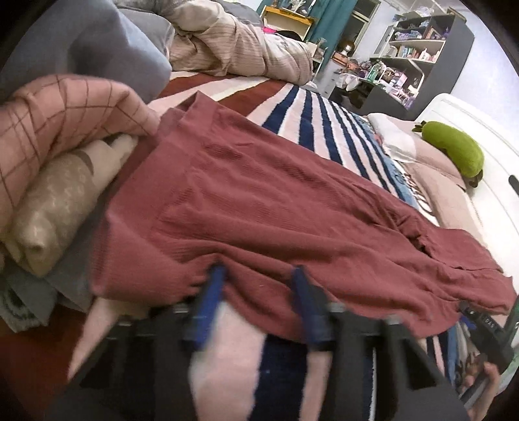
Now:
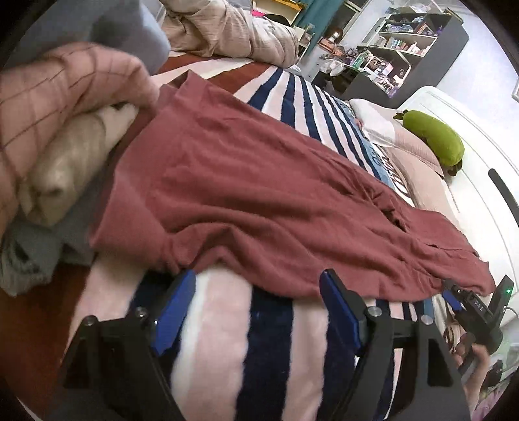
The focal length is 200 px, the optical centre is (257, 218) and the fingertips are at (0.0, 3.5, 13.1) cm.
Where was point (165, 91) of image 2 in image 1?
[170, 116]
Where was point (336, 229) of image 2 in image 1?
[360, 267]
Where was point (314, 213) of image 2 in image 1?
[335, 253]
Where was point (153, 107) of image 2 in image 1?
[152, 136]
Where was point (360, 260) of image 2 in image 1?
[384, 300]
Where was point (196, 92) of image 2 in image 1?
[205, 115]
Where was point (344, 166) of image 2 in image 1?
[367, 192]
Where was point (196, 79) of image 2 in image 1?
[205, 101]
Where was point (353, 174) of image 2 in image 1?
[377, 199]
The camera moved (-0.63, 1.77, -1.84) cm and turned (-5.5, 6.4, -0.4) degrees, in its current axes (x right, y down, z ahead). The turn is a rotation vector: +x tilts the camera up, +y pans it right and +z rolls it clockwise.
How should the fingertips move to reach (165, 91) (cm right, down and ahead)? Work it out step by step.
Match in image 1: (170, 116)
Lens distortion: too large to triangulate
Estimated depth ≈ 17.4 cm
Right of the camera ≈ -10.4 cm
Down from the camera ≈ -14.3 cm
From the fingertips = (right, down, depth) - fingertips = (-10.4, -14.3, 17.4) - (0.0, 3.5, 13.1) = (-10.4, -17.8, 4.3) cm
Would the fingertips close on that exact spot? no
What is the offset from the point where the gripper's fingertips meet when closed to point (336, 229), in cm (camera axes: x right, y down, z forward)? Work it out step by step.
Match in image 1: (360, 267)
Lens distortion: too large to triangulate
Estimated depth ≈ 18.5 cm
Right of the camera ≈ 7.8 cm
Down from the camera ≈ 1.1 cm
From the fingertips = (right, down, depth) - fingertips = (7.8, 1.1, 18.5) - (0.0, 3.5, 13.1) = (7.8, -2.4, 5.4) cm
Would the fingertips close on that exact spot? no
